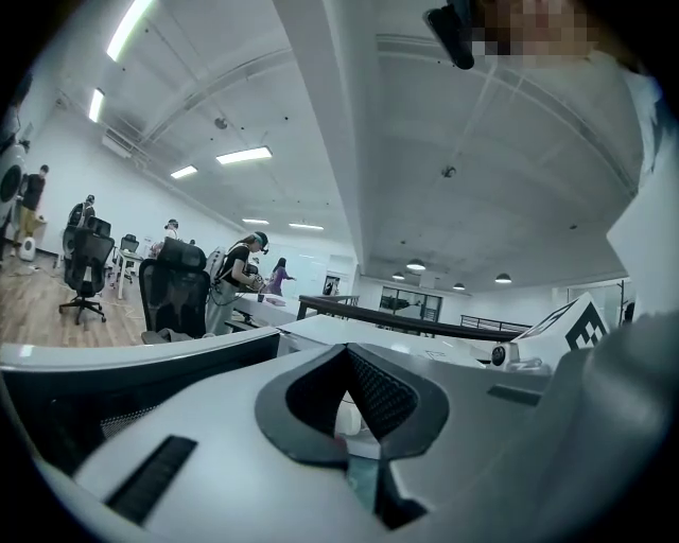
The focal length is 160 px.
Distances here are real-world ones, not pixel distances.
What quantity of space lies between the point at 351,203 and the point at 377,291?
200.93 inches

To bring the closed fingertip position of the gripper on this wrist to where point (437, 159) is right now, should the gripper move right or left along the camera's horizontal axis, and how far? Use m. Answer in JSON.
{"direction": "right", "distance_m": 1.631}

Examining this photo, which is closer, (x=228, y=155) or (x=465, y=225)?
(x=228, y=155)

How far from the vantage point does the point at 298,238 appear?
5.72 m

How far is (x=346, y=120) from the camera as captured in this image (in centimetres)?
81.7

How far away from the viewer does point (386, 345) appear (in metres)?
0.34

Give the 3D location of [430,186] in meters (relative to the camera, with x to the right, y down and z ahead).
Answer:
(1.821, -1.687, 2.801)

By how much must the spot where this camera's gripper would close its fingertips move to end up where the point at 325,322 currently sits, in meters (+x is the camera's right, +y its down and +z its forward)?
(-0.053, 0.104, 0.339)

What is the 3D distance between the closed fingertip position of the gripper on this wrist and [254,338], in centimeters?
18.3

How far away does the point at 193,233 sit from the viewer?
3.85m

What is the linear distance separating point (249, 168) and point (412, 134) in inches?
146.93

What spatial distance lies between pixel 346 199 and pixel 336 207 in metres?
3.10

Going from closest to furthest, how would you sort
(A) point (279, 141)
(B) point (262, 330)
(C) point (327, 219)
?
(B) point (262, 330) → (A) point (279, 141) → (C) point (327, 219)

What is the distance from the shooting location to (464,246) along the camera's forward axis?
4.43 m

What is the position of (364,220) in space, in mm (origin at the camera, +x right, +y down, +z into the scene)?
(392, -808, 2567)

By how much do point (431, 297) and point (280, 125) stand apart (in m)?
7.12

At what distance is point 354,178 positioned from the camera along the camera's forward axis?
54.93 inches

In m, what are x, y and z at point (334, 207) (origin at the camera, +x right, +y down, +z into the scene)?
(-0.182, -1.884, 4.708)

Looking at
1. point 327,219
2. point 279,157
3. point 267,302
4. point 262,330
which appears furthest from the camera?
point 327,219

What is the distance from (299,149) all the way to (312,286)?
159.23 inches

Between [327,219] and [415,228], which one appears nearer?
[415,228]

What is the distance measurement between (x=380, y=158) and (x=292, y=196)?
2.97 metres

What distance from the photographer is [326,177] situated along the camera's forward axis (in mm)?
3440

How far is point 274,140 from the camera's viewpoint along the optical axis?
8.145ft

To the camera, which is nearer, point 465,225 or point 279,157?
point 279,157

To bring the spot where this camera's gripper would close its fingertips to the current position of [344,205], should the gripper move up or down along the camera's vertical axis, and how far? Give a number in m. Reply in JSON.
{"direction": "up", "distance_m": 0.842}

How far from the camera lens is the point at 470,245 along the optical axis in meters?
4.28
